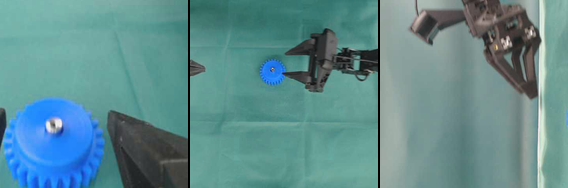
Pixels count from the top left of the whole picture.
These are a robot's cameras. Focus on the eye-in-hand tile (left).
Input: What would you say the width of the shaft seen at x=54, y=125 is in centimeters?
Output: That'd be about 1.2 cm.
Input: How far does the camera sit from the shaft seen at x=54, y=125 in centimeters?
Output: The depth is 24.5 cm.
